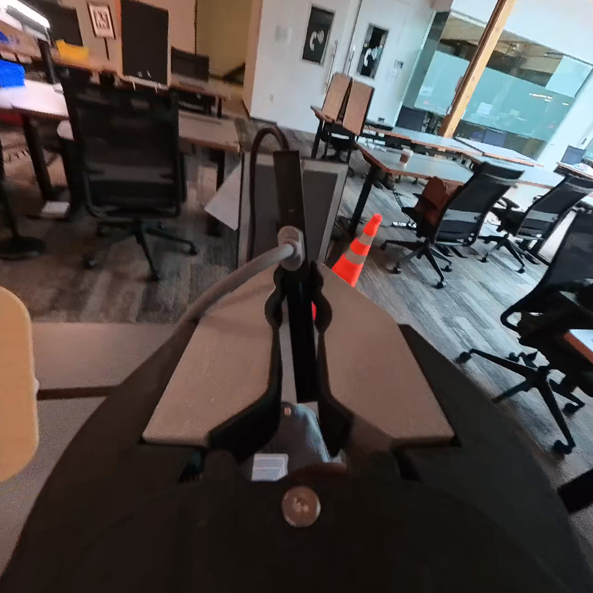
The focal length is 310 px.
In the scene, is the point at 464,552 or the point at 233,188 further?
the point at 233,188

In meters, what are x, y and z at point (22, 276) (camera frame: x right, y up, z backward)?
(-1.490, 0.118, -1.718)

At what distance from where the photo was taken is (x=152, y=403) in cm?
7.1

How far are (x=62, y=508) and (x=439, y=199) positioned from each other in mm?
2650

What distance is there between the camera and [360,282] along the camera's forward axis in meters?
2.427

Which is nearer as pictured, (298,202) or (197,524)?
(197,524)

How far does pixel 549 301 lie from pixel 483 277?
1587mm

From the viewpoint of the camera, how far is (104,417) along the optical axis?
0.068 m

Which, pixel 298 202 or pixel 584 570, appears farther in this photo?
pixel 298 202

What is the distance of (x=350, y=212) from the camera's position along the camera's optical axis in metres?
3.495

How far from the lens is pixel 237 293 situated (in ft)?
0.355

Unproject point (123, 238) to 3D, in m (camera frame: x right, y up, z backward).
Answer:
(-1.090, 0.378, -1.975)

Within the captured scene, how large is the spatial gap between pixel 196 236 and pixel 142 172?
0.803 metres

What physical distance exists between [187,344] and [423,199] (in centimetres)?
271.7

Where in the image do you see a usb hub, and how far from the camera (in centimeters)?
(292, 226), 12.1 centimeters

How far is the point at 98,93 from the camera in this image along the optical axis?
1298 mm

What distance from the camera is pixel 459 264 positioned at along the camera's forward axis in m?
3.088

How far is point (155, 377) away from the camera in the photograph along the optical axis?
7.7 centimetres

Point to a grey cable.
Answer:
[234,278]
